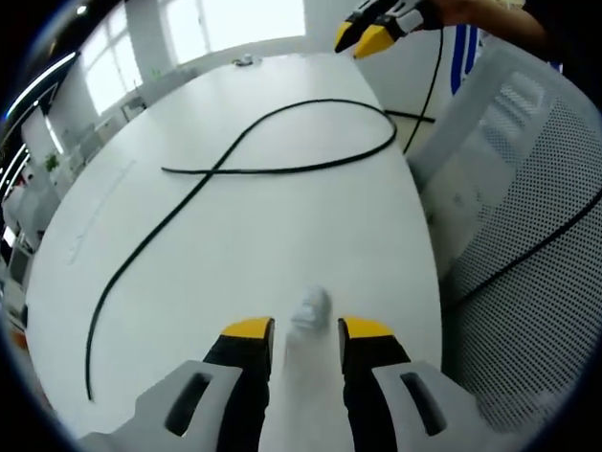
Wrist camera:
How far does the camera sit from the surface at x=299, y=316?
Around 14.1 cm.
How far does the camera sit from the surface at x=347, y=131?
Around 30.2 cm.
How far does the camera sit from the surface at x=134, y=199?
Around 25.7 cm.
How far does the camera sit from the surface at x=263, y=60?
Around 105.3 cm.
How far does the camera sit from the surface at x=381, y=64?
Around 137.6 cm.
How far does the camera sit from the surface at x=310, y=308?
Around 14.2 cm.
